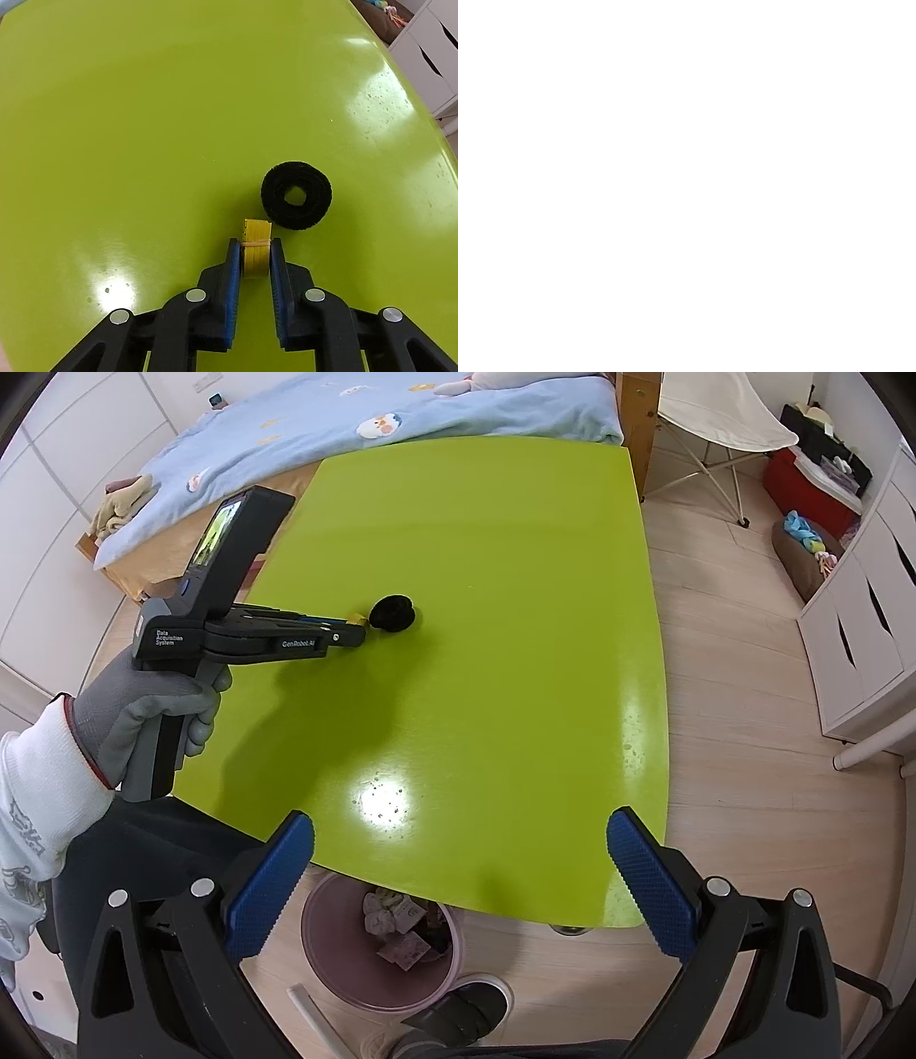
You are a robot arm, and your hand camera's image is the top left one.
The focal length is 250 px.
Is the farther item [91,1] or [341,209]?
[91,1]

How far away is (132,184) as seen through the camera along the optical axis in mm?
134

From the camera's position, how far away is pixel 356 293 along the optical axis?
0.126m

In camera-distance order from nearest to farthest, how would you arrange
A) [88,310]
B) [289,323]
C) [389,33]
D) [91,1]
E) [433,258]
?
[289,323] → [88,310] → [433,258] → [91,1] → [389,33]

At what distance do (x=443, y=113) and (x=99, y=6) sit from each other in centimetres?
108.9

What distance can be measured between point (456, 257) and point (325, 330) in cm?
18.7

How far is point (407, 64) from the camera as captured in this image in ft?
2.357

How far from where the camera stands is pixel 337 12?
22.3 centimetres

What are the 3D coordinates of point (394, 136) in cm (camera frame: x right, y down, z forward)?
(13.5, -4.1, 17.0)

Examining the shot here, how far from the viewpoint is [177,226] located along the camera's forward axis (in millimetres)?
130

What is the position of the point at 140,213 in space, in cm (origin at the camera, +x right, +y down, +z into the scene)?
(-4.8, 1.5, 13.0)

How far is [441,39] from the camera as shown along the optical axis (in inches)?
20.35

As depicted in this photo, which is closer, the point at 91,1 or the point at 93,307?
the point at 93,307

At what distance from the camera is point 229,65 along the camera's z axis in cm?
16.9

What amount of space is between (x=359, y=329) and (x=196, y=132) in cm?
13.2

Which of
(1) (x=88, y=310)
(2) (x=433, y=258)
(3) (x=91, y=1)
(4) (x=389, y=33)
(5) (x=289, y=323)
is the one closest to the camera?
(5) (x=289, y=323)

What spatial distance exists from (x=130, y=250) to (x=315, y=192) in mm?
103

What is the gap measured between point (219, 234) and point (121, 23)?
20.0cm

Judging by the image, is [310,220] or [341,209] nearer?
[310,220]

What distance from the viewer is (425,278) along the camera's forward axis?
5.23 inches

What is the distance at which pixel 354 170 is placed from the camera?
0.503 ft

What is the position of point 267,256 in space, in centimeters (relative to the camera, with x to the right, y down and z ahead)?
(1.7, 3.2, 11.1)
